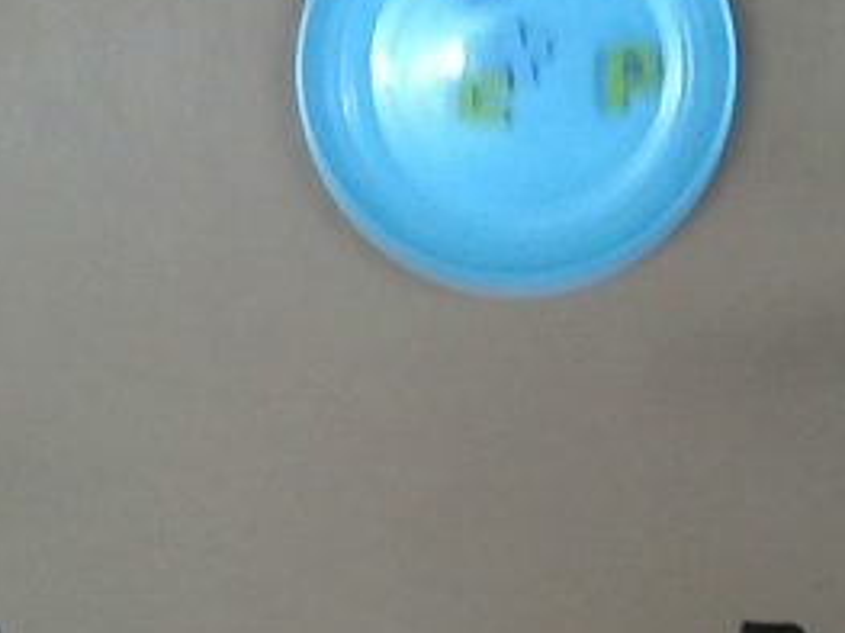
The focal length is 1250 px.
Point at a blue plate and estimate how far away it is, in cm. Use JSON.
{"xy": [518, 40], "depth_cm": 58.1}
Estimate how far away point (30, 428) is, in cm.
63.4
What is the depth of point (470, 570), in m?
0.617
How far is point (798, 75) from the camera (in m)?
0.575
